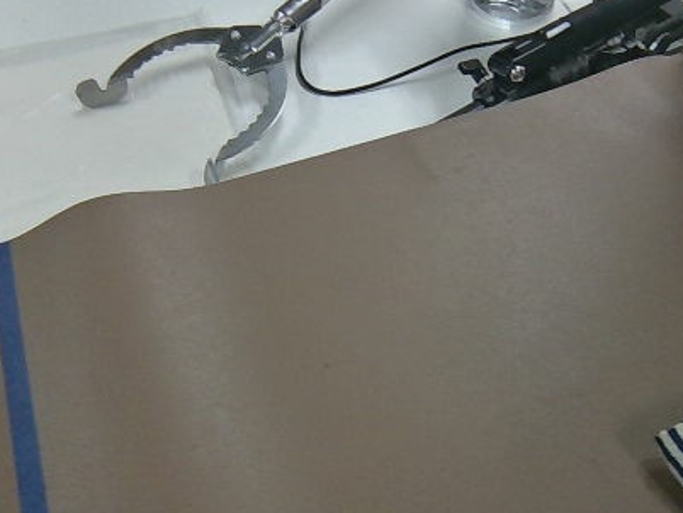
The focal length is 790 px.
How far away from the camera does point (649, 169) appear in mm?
385

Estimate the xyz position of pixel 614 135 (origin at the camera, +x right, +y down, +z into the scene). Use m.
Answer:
(0.139, -0.062, 0.400)

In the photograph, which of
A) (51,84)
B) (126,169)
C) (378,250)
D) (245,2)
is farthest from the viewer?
(245,2)

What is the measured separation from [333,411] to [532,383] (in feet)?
0.272

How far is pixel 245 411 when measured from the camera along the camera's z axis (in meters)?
0.320

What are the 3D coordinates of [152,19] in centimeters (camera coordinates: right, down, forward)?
(-14.6, -18.4, 64.8)

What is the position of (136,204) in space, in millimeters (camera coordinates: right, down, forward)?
(-96, -24, 386)

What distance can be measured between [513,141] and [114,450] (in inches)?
9.38

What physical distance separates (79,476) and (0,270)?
11.2cm

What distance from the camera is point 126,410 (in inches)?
12.72

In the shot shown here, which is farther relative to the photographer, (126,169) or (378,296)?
(126,169)

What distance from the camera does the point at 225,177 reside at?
539 millimetres

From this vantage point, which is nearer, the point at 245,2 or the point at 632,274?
the point at 632,274

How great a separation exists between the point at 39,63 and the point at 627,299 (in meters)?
0.474

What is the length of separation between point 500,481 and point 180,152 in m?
0.349

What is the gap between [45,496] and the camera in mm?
304

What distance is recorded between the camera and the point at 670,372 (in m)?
0.318

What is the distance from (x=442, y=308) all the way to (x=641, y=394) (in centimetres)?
9.1

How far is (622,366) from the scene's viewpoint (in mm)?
321

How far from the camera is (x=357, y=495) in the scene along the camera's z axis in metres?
0.295

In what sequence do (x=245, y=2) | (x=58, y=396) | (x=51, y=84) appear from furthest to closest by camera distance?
(x=245, y=2)
(x=51, y=84)
(x=58, y=396)

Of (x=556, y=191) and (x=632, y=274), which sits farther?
(x=556, y=191)

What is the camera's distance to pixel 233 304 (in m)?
0.351
